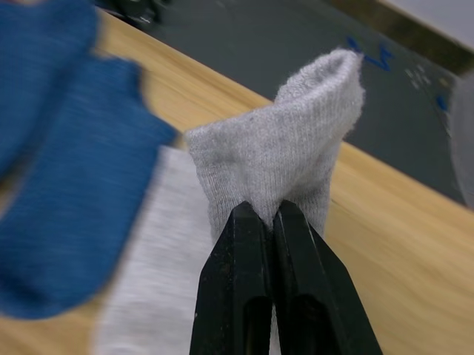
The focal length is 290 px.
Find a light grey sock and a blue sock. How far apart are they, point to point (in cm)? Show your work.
Light grey sock: at (262, 157), depth ≈ 8.1 cm
Blue sock: at (64, 227), depth ≈ 17.0 cm
Offset in the image plane ≈ 11.5 cm
Depth offset = 17.0 - 8.1 = 8.9 cm
Straight-line distance = sqrt(offset in the image plane^2 + depth offset^2) = sqrt(11.5^2 + 8.9^2) = 14.5 cm
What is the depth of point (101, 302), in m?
0.171
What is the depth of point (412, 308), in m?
0.195
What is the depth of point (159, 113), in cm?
20.2
